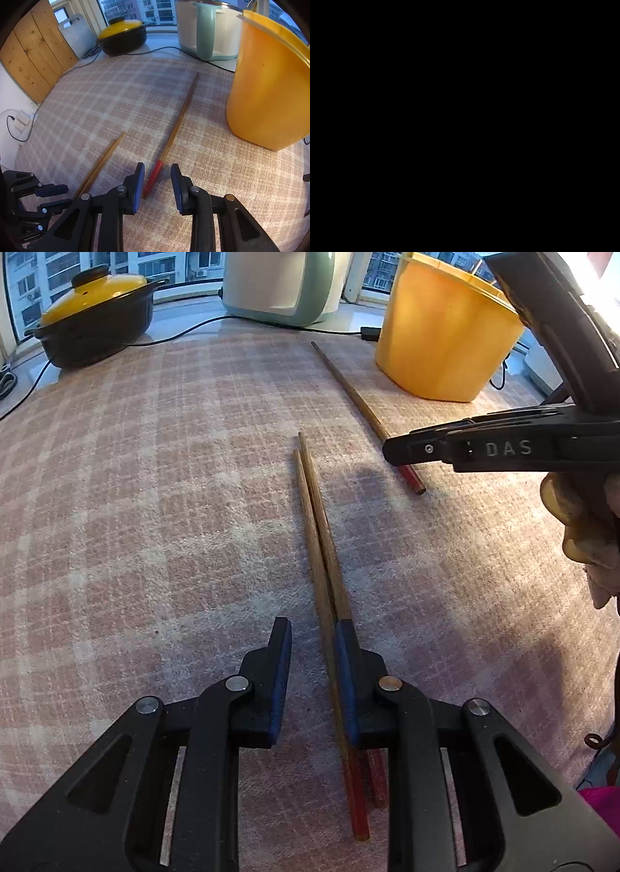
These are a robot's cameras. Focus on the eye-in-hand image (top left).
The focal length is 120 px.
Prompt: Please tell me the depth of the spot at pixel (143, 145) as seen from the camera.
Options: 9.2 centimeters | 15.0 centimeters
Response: 15.0 centimeters

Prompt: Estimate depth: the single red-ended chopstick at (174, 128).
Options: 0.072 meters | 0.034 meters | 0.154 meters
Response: 0.154 meters

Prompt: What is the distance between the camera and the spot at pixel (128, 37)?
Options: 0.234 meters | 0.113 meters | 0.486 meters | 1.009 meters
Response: 0.234 meters

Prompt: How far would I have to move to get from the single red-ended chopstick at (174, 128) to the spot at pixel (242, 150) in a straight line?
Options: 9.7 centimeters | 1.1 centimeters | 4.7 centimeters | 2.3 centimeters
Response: 9.7 centimeters

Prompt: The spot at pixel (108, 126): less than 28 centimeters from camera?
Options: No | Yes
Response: Yes

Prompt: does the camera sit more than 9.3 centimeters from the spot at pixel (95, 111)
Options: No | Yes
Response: Yes

